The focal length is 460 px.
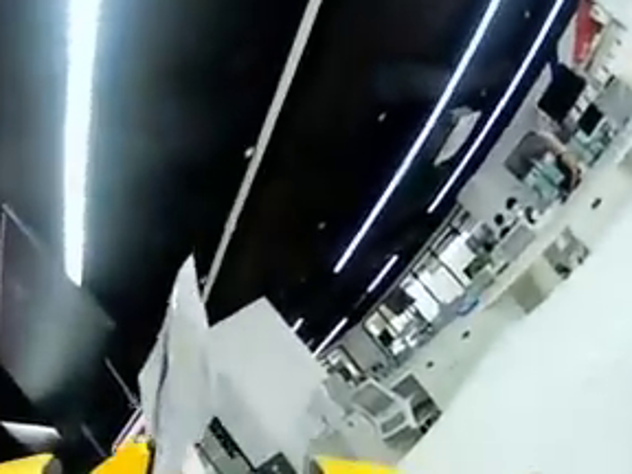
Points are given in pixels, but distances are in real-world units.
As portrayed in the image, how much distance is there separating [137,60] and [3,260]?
165.2 centimetres

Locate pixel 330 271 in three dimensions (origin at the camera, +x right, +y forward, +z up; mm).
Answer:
(182, 5770, -417)

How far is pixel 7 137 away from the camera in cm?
181.5

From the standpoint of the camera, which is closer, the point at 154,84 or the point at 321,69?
the point at 154,84

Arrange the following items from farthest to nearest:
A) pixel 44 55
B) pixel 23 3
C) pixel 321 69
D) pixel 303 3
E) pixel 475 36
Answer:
1. pixel 475 36
2. pixel 321 69
3. pixel 303 3
4. pixel 44 55
5. pixel 23 3

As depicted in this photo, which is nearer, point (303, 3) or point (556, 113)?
point (303, 3)

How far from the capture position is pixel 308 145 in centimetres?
389.7

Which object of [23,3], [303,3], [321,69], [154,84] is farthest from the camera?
[321,69]

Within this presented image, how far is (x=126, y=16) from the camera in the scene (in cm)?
190.9

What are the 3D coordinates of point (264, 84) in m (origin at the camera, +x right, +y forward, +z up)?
(-0.308, 2.980, 1.023)

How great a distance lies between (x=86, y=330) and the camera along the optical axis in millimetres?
760

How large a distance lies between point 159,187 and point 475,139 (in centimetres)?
416.4

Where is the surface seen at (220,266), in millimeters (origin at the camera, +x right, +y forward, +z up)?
(-904, 4316, -281)

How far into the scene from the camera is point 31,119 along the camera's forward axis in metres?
1.865

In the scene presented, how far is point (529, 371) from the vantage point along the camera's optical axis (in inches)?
25.13

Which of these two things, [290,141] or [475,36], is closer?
[290,141]

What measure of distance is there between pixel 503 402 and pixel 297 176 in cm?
360.3

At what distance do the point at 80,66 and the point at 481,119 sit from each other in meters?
5.059

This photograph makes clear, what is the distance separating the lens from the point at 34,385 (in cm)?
97.9

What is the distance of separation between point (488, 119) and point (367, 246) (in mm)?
2284

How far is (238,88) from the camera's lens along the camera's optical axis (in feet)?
9.322

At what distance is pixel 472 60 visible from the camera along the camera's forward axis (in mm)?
4707

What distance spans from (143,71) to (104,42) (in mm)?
326
